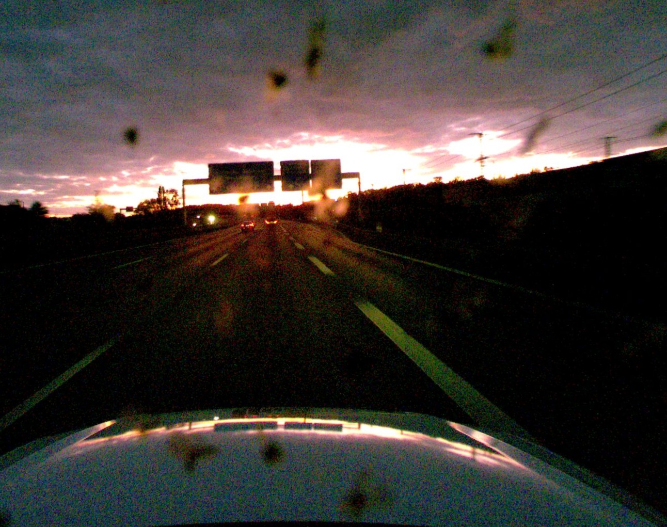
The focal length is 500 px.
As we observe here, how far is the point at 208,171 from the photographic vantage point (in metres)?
65.9

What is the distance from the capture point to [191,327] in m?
7.22

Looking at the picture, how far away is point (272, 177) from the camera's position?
67.4 m

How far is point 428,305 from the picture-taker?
9.13m

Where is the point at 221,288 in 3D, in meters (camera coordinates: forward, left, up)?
(11.55, 2.64, -0.58)

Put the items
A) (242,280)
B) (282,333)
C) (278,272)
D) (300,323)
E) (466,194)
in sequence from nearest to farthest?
(282,333)
(300,323)
(242,280)
(278,272)
(466,194)

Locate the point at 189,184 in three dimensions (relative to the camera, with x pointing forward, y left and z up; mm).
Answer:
(66423, 19930, 10677)

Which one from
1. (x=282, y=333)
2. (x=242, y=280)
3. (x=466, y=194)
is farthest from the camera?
(x=466, y=194)

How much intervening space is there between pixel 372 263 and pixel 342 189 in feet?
171

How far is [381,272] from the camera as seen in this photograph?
14.7 metres

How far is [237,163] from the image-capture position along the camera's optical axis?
66652 mm

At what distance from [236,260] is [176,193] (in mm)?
49829

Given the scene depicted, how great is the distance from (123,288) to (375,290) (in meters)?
5.95

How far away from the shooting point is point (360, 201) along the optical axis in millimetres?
69584

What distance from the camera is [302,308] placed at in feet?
29.1

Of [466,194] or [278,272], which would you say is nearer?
[278,272]

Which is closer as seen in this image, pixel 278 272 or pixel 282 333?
pixel 282 333

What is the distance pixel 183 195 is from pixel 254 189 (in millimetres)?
9779

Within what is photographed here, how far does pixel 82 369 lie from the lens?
16.9 ft

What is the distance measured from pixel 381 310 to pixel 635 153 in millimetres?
28876

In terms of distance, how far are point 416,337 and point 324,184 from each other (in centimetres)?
6280

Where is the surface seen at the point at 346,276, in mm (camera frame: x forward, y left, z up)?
(13696, -277, -349)
